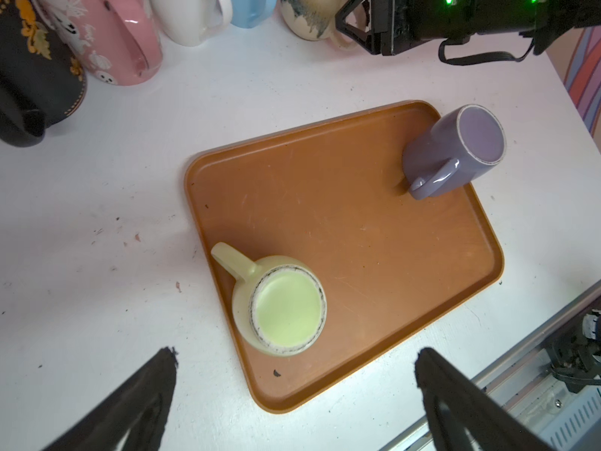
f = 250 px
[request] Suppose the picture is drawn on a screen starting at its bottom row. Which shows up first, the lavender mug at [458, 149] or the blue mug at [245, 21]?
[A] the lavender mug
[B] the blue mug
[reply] [A] the lavender mug
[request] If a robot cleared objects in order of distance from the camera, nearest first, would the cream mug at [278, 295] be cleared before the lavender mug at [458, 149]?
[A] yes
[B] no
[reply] [A] yes
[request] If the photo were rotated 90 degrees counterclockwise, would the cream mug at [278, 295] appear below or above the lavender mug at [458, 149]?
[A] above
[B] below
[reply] [B] below
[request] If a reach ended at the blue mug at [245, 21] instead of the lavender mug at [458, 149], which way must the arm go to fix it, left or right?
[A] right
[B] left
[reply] [A] right
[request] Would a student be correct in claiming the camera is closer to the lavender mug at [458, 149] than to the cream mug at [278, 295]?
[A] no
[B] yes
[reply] [A] no
